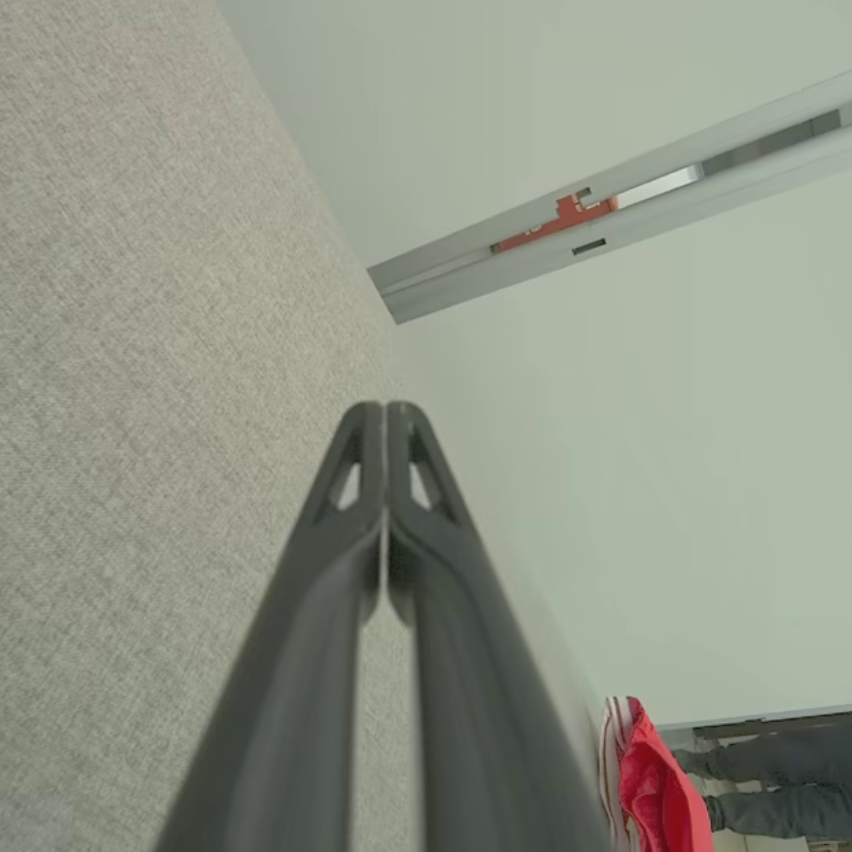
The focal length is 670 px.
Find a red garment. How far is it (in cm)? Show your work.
Position in the image: (658, 797)
Opposite edges: (627, 814), (697, 792)
Apparent span = sqrt((697 - 627)**2 + (814 - 792)**2) = 73 px
Actual span ~ 5.5 cm
Depth = focal length * actual span / apparent span = 670 * 5.5 / 73 = 50.5 cm
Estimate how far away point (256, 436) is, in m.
0.255
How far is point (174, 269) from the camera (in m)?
0.244
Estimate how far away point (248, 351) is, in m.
0.269
